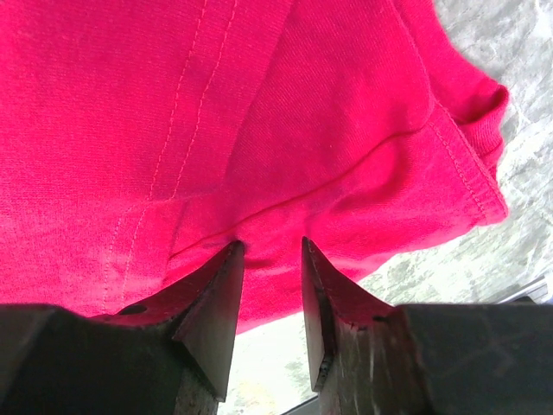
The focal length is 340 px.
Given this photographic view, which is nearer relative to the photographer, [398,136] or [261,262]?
[398,136]

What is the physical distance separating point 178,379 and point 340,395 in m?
0.03

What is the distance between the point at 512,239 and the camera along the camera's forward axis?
225mm

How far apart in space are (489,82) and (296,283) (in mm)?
116

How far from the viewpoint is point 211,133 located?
10.7 centimetres

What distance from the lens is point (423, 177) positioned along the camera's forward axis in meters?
0.13

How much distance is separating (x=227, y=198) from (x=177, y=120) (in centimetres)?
3.7

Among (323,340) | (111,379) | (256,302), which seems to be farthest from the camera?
(256,302)

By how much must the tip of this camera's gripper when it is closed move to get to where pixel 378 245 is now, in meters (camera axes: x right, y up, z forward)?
(0.048, 0.001, 0.003)

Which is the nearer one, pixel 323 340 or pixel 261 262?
pixel 323 340

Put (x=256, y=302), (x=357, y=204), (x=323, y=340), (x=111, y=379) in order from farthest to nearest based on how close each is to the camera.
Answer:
(x=256, y=302)
(x=357, y=204)
(x=323, y=340)
(x=111, y=379)

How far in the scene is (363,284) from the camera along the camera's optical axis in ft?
0.69

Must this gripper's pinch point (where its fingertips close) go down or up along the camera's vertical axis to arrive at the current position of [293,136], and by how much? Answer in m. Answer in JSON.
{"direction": "up", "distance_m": 0.042}

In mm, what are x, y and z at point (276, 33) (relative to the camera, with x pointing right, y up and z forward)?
(-2, 47, 92)

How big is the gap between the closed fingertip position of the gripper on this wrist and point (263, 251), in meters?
0.004

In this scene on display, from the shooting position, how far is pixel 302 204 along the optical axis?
135 mm

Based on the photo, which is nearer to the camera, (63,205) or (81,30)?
(81,30)

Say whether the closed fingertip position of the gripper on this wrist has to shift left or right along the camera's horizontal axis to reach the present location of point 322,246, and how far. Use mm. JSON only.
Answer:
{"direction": "right", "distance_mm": 23}

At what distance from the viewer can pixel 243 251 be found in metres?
0.15

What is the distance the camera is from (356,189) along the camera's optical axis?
13.5 cm

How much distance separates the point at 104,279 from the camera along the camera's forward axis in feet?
0.45

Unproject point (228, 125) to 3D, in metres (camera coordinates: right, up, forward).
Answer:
(-0.017, 0.025, 0.107)

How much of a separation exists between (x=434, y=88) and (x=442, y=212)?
54 millimetres

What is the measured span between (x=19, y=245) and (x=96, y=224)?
26mm

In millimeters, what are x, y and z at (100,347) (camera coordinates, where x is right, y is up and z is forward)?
(-24, -18, 43)

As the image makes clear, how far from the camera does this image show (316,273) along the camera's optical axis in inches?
4.05
